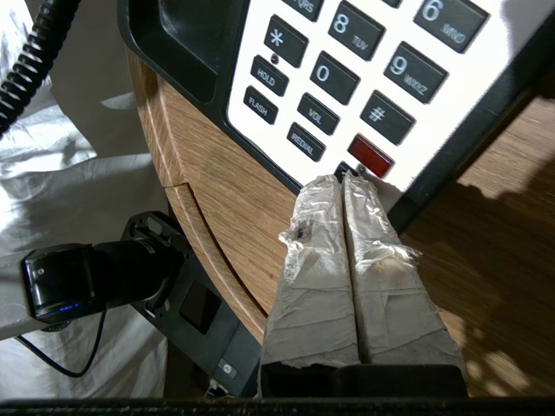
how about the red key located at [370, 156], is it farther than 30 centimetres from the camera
No
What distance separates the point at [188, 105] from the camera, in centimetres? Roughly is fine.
~20 centimetres
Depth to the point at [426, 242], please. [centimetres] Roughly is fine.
~15 centimetres
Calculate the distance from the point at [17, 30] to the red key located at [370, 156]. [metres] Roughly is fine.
~0.46 metres
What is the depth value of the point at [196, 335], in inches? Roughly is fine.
~20 inches
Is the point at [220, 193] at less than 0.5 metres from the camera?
Yes
